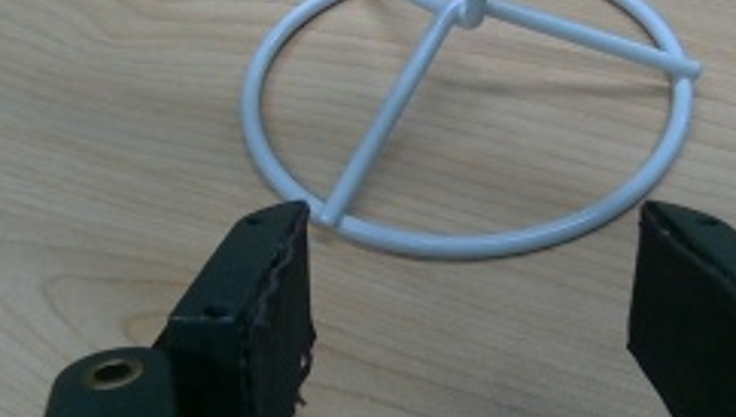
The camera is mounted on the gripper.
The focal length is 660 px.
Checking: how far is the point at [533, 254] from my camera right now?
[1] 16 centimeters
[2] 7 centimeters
1
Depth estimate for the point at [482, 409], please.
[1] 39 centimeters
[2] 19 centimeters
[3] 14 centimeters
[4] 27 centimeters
3
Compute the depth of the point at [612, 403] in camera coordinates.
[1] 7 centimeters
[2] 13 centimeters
2
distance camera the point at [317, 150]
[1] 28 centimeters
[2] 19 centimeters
2
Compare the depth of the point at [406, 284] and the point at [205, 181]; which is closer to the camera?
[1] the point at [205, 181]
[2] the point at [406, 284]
2
